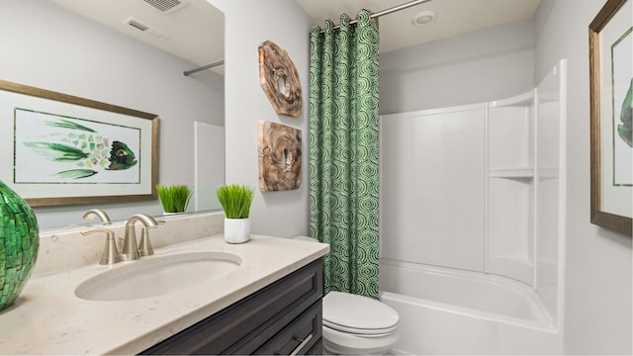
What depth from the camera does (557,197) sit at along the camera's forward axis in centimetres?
150

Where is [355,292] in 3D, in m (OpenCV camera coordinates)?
(0.27, 0.80, 1.93)

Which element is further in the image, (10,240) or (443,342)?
(443,342)

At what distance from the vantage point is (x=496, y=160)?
7.22ft

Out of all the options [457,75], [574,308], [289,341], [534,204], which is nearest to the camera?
[289,341]

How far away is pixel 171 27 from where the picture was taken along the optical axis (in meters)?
1.14

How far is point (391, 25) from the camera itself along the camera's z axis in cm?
226

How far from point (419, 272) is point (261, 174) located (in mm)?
1678

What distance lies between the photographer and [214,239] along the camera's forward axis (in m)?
1.23

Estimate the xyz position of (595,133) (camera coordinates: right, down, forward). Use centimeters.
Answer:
(102, -16, 101)

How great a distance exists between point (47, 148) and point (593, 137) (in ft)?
5.92

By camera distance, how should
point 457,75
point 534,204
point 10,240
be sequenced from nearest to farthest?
point 10,240 → point 534,204 → point 457,75

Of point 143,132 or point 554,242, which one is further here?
point 554,242

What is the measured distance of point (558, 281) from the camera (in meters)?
1.46

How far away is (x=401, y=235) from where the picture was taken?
2533 millimetres

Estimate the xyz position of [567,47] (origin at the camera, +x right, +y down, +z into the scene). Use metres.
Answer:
(1.26, -0.65, 1.38)

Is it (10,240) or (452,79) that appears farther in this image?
(452,79)

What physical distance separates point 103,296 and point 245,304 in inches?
16.3

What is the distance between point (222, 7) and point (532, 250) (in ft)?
8.34

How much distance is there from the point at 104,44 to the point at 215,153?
58cm

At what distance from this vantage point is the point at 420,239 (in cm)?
245

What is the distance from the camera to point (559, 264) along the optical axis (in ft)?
4.79

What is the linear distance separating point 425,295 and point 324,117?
1.72 m
